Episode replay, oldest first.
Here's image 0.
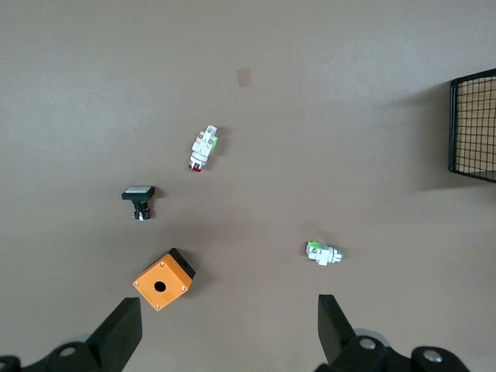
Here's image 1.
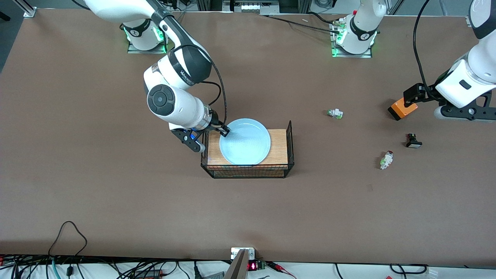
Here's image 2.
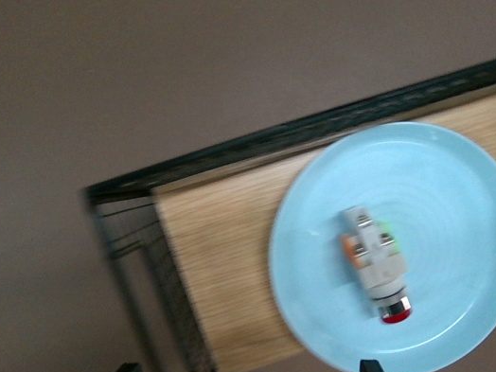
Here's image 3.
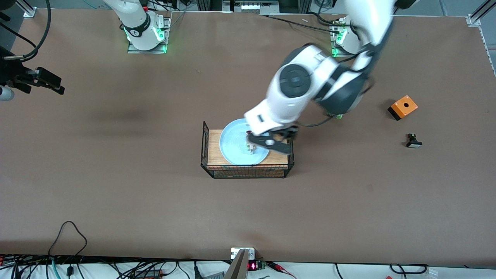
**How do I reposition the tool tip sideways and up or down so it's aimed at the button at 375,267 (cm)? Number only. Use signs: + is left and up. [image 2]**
-7.7, 3.0

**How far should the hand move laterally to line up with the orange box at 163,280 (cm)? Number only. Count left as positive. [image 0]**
14.7

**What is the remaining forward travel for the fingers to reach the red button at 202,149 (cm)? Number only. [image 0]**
35.6

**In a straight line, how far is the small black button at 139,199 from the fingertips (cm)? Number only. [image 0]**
41.9

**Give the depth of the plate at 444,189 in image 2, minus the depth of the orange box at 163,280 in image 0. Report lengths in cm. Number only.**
-27.1

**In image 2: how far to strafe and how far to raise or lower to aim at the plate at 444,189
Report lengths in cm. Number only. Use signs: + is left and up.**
-13.2, 8.3

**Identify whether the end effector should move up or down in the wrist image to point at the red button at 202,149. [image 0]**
up

